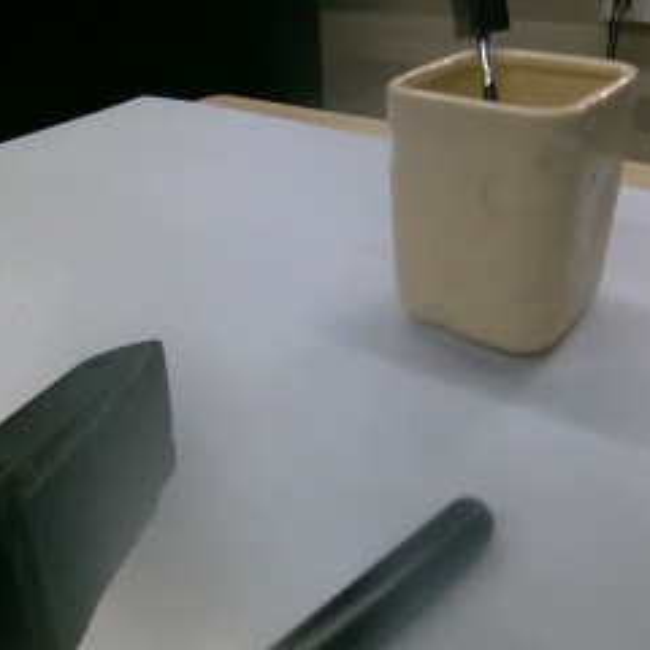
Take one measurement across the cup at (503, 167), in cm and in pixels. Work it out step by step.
Actual size ~ 13.4 cm
Edge pixels: (486, 345), (516, 48)
Size in the image = sqrt((516 - 486)**2 + (345 - 48)**2) = 299 px
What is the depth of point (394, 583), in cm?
16.4
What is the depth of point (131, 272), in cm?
33.8
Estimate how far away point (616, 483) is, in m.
0.203
